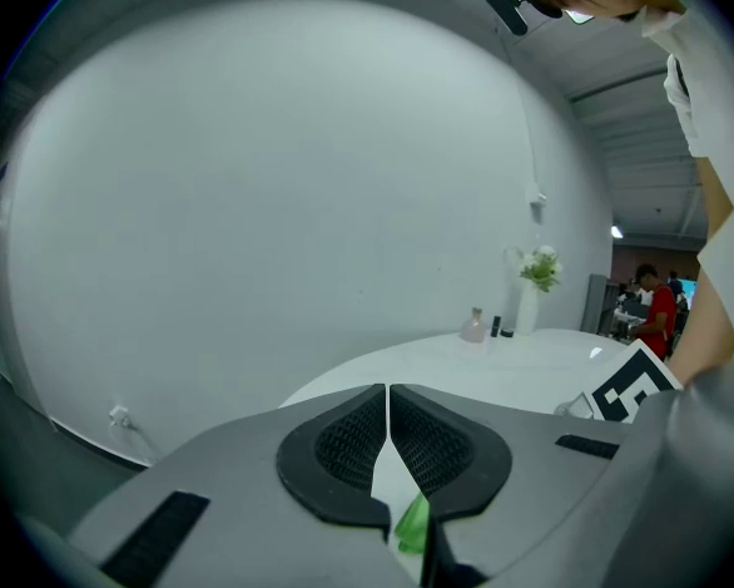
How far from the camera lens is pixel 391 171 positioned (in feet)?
1.536

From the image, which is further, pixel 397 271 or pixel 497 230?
pixel 497 230

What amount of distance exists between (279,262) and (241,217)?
150 millimetres

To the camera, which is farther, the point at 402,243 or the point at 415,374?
the point at 402,243

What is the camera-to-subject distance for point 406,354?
0.462 m

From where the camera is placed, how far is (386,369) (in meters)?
0.396

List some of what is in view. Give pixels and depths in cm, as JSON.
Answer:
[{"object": "tabletop", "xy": [504, 361], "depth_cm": 40.2}]

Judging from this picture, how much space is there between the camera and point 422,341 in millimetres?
540

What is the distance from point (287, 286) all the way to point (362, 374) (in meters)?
0.278

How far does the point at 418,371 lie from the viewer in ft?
1.265

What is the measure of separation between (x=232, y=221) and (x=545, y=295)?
1.291m

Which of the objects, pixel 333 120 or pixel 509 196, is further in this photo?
pixel 509 196

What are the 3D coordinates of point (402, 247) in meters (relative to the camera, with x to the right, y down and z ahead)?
(0.099, -0.131, 0.516)

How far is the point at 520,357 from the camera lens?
412mm

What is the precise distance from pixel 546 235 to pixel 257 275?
118.5 cm

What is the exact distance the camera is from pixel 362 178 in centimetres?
45.6

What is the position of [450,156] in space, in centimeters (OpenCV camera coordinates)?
(26.0, -44.8, 49.6)

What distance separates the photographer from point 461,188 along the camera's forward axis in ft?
1.724
